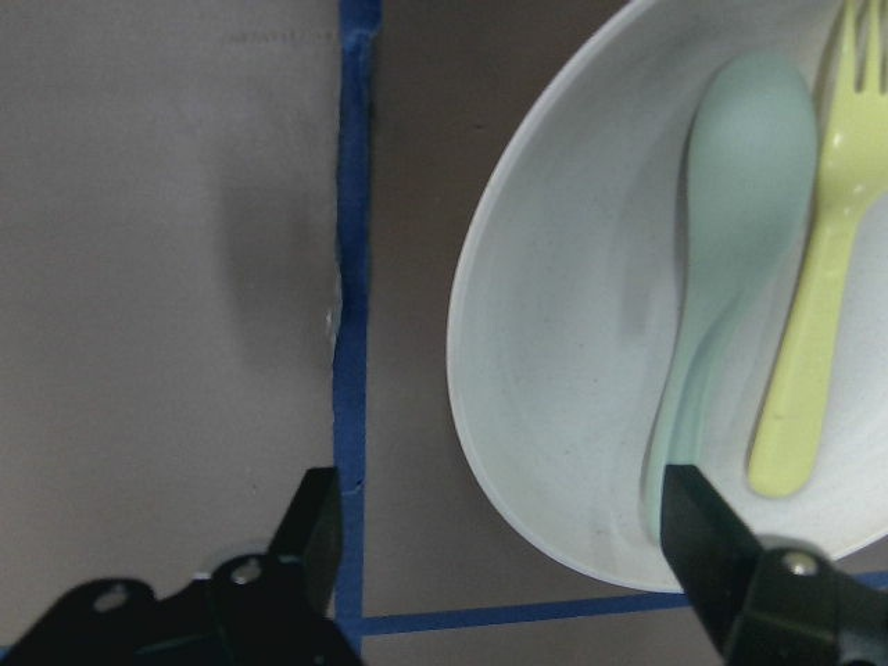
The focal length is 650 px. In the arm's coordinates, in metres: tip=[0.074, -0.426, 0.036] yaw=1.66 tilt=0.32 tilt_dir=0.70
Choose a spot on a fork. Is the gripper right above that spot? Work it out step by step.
Fork: pixel (852, 174)
Spot straight below the gripper: (483, 437)
Gap right in the picture ≈ 0.102 m
Gap up in the picture ≈ 0.064 m
Picture right, in the arm's axes = (cos(yaw), sin(yaw)) = (cos(1.66), sin(1.66)) = (-0.089, 0.996)
Picture up, in the arm's axes = (-sin(yaw), cos(yaw)) = (-0.996, -0.089)
Move = gap right × picture right + gap up × picture up = 0.102 × (-0.089, 0.996) + 0.064 × (-0.996, -0.089) = (-0.073, 0.096) m
New position = tip + move = (0.074, -0.426) + (-0.073, 0.096) = (0.001, -0.330) m
Length of the move = √((-0.073)² + 0.096²) = 0.121 m
Lined up (within 0.02 m)? 0.121 ≥ 0.02, so no
